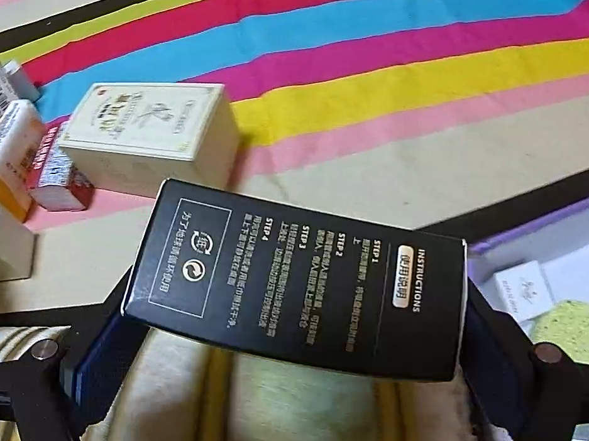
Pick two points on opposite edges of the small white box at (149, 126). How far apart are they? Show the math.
Actual size ≈ 6.4 cm
Edge pixels: (149, 83), (149, 196)
Size in the image = 196 − 83 = 113 px
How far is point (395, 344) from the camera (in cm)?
8.0
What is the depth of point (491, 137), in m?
0.221
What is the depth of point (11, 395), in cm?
5.1
